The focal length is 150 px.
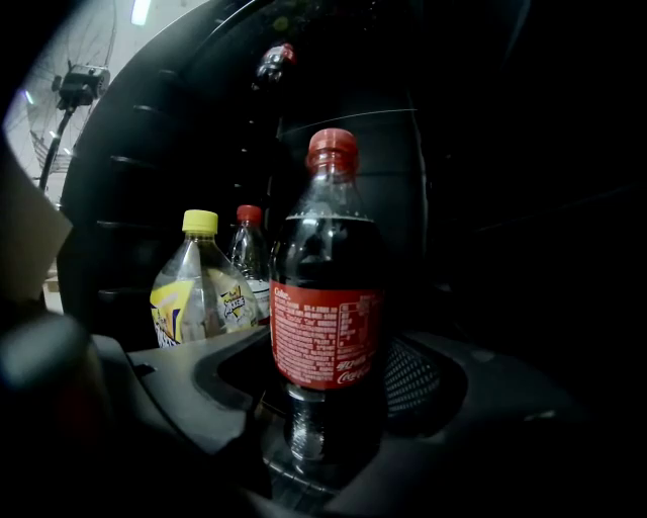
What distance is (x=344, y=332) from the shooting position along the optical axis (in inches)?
2.64

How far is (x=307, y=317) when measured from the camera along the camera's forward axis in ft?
0.226

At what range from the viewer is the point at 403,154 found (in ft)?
0.735

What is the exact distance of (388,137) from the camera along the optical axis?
23.2cm

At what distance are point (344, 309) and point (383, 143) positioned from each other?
0.996ft

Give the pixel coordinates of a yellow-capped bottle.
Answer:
(202,288)

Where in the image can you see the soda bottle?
[326,292]

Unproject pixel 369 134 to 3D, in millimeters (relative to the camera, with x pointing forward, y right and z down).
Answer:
(242, 85, -233)

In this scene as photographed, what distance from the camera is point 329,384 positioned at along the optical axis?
0.220 ft

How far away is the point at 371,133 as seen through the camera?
0.241m

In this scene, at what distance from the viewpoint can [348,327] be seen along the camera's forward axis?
0.220 ft

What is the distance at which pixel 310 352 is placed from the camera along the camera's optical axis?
6.8 centimetres

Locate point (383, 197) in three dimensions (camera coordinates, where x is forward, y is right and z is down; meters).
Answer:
(0.237, 0.097, -0.095)
